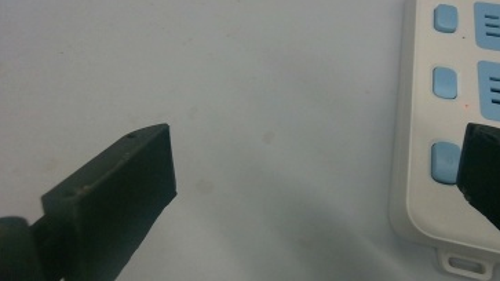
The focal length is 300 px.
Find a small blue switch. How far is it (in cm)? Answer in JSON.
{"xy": [446, 11], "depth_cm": 16.4}
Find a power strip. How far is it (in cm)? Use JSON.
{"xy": [478, 76], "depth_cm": 14.8}
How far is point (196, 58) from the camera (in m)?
0.194
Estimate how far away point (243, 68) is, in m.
0.190
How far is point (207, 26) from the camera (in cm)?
20.6
